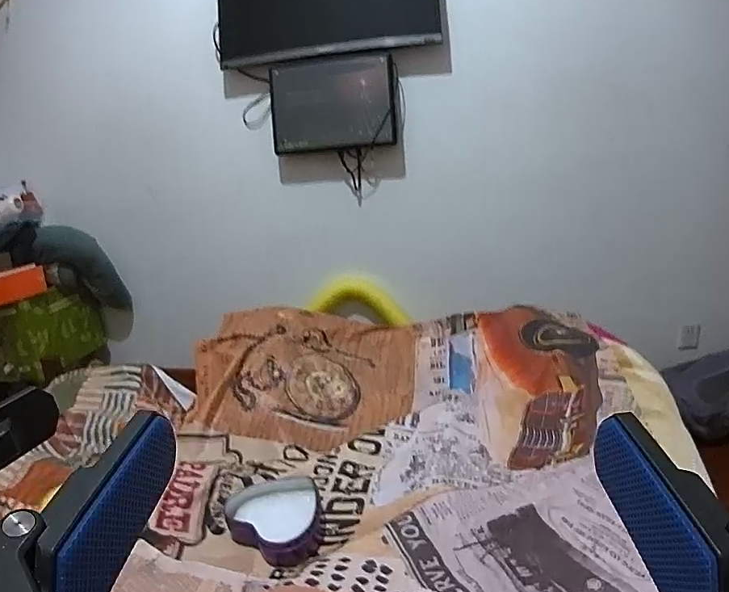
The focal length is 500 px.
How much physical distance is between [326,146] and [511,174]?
0.59 metres

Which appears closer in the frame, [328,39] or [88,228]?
[328,39]

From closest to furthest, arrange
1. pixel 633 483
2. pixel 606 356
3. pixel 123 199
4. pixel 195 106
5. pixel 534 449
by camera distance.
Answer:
pixel 633 483 → pixel 534 449 → pixel 606 356 → pixel 195 106 → pixel 123 199

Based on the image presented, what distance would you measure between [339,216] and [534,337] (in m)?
0.92

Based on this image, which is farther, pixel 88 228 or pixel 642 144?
pixel 88 228

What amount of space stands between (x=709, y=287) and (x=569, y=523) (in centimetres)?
153.5

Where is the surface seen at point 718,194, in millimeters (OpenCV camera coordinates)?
(1233, -346, 1395)

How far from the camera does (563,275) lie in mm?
1571

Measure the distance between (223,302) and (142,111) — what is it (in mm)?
784

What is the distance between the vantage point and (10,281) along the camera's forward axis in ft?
4.51

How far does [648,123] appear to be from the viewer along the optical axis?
1.38 meters

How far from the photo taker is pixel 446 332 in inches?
40.64

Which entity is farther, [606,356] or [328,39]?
[328,39]

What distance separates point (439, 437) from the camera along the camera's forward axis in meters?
0.61

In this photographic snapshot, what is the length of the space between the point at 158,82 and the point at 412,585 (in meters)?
1.79

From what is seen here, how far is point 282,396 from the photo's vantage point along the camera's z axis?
0.79 metres

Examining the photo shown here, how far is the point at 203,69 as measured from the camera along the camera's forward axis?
156.3cm

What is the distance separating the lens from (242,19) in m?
1.42

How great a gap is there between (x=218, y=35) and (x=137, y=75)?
0.40 m

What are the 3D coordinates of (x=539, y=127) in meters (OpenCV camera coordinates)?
(0.554, -0.533, 1.449)

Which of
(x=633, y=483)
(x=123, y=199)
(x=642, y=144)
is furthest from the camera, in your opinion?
(x=123, y=199)

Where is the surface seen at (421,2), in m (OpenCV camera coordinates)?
(0.171, -0.898, 1.336)

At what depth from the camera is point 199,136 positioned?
163.2cm
